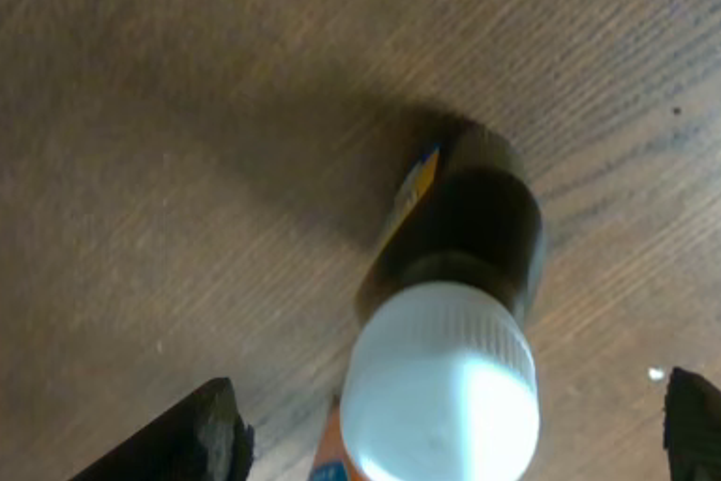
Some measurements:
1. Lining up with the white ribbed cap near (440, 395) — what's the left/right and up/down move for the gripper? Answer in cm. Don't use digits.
zero centimetres to the right; one centimetre up
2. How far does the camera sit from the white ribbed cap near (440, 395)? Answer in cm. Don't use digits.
nine centimetres
